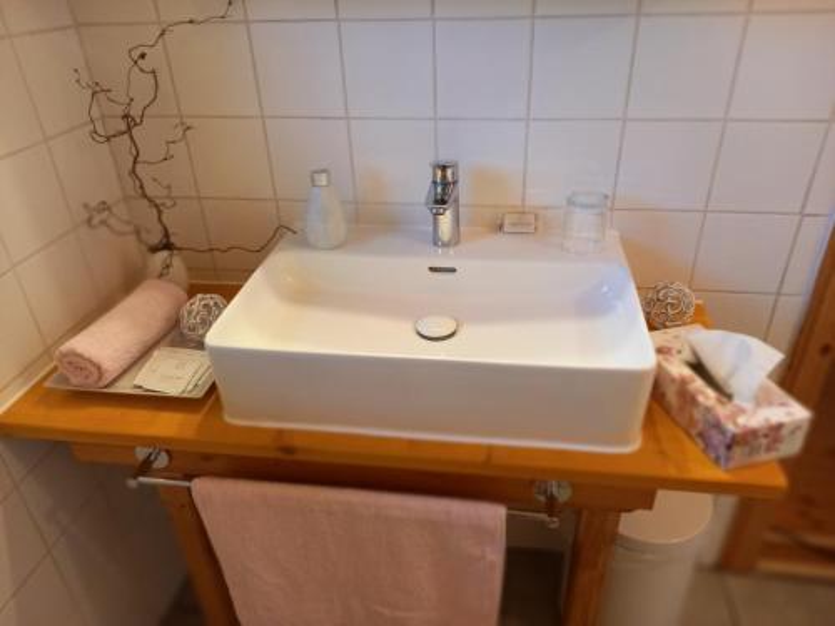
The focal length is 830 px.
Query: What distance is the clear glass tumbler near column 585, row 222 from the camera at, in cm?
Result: 135.0 cm, roughly.
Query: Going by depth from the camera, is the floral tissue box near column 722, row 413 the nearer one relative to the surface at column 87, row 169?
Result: yes
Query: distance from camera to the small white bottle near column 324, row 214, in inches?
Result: I'd say 53.1 in.
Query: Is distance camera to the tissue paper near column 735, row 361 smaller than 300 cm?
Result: yes
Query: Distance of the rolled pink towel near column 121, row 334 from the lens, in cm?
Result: The depth is 127.1 cm.
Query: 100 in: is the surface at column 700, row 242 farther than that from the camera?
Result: no
